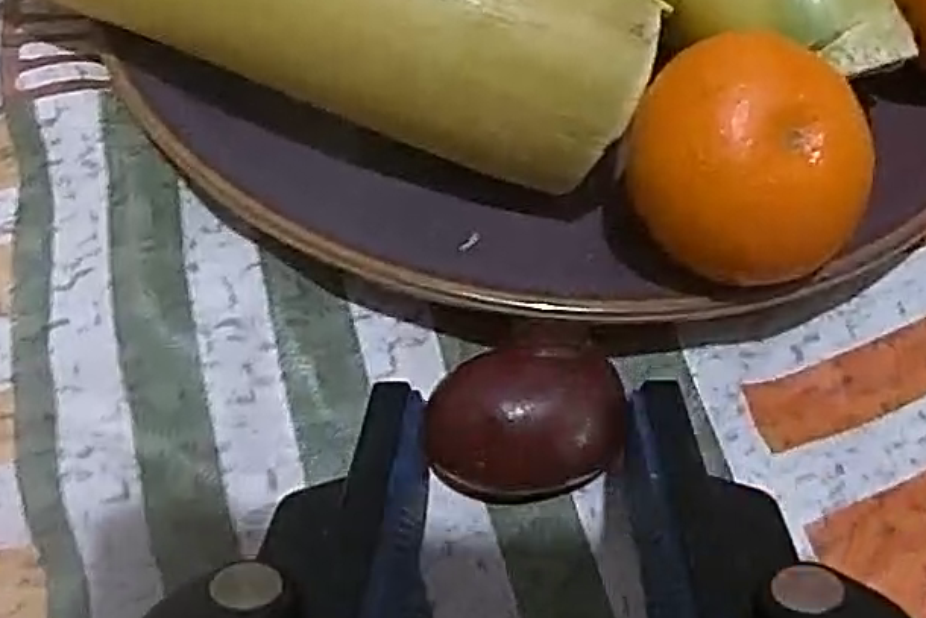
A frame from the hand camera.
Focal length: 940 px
(1) If the image is given a quarter turn clockwise, would the long squash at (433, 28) end up above or below the small orange at (744, 151)?
Solution: Above
(2) Scanning the image left to right, which of the long squash or the small orange at (744, 151) would the arm reach last?
Solution: The small orange
(3) After mirroring the image left-to-right, which would appear higher, the long squash or the small orange at (744, 151)?
Solution: The long squash
